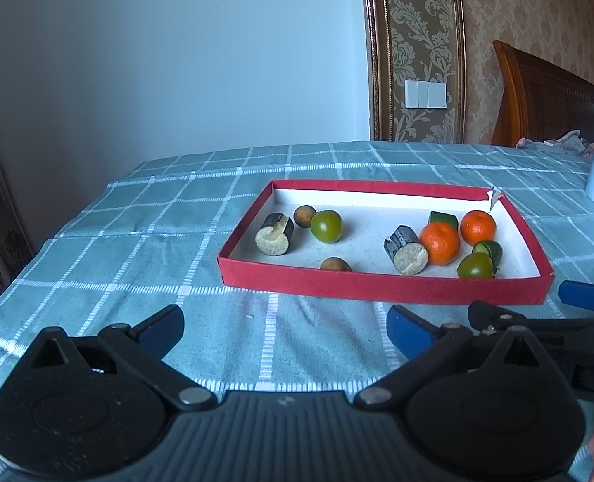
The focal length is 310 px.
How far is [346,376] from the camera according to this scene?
198mm

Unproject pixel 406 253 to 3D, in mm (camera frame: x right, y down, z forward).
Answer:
(101, 12, 273)

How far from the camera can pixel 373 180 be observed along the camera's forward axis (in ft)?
1.625

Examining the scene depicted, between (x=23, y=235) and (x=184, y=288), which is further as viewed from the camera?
(x=23, y=235)

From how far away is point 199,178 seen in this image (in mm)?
549

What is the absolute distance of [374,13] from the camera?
2.270 ft

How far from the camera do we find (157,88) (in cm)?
73.7

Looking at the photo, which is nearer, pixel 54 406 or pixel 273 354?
pixel 54 406

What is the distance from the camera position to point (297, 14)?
2.361 feet

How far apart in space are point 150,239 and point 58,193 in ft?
2.398

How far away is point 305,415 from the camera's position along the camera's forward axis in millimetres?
55

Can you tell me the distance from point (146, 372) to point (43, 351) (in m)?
0.039

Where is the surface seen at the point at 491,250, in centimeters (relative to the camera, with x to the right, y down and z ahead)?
(19.3, 1.1, 26.2)

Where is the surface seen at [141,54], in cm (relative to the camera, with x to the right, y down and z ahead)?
(-43.5, -52.7, 67.2)

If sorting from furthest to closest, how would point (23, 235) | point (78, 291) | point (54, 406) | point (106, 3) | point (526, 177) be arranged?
point (23, 235), point (106, 3), point (526, 177), point (78, 291), point (54, 406)

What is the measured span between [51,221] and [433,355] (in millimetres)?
1139

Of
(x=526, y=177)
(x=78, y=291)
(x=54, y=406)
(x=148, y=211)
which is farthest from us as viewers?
(x=526, y=177)

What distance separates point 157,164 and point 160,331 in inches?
26.43

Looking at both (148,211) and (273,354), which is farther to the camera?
(148,211)

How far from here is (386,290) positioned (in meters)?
0.244

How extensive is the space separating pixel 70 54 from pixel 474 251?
1.056m

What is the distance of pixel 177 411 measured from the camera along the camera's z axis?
0.056 meters

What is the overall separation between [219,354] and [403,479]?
0.204m
